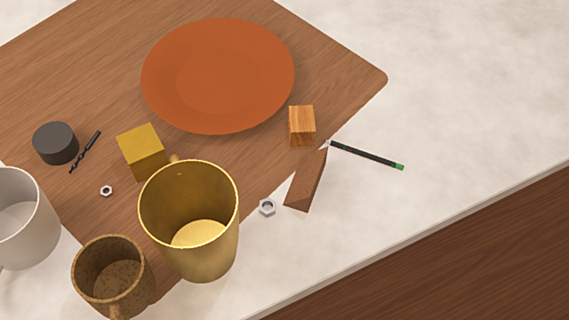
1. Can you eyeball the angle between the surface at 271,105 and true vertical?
68 deg.
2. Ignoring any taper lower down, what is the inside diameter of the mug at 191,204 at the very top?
90 millimetres.
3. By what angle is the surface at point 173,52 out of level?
22 deg.
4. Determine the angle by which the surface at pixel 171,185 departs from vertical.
2 deg.
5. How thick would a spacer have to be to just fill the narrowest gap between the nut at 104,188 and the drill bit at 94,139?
47 millimetres.
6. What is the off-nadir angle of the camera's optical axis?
32 deg.
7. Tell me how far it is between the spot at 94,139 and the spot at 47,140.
55 millimetres.
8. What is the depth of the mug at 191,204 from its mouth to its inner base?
116 millimetres.
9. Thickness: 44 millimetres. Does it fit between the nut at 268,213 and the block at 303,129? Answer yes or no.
Yes.
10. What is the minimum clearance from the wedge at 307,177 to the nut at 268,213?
7 millimetres.
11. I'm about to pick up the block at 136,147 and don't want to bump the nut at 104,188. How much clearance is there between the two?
28 millimetres.
